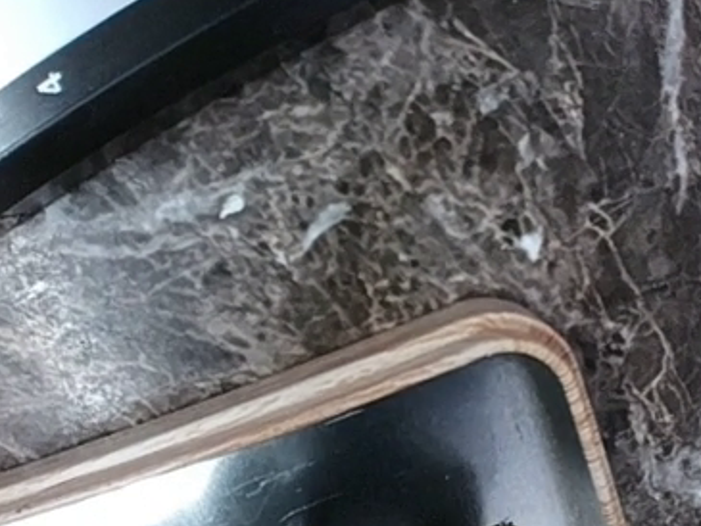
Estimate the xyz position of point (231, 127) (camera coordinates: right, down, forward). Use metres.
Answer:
(-0.017, -0.019, 0.093)

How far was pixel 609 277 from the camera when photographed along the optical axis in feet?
0.32

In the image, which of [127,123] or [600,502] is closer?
[127,123]

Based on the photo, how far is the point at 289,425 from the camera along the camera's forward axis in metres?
0.10

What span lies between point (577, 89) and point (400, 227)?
34mm

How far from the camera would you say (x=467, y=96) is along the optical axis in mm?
93

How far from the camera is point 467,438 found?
0.10 meters

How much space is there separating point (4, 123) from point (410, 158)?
0.06m

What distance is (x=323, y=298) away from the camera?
9.7 cm

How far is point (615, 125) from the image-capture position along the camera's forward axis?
94 millimetres

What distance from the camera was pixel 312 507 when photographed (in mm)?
102

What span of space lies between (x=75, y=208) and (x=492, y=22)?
6.8 centimetres

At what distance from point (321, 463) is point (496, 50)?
0.07 metres

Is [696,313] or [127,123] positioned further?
[696,313]

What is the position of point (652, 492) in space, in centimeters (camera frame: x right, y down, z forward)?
(5.3, 4.2, 10.5)

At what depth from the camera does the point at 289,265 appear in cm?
9.6

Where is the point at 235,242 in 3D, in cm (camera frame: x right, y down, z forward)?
(-1.7, -0.3, 9.5)

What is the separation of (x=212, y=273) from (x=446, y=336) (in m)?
0.04

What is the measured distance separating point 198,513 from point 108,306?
0.120ft

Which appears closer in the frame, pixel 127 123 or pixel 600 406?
pixel 127 123

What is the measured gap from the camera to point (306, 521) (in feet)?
0.34
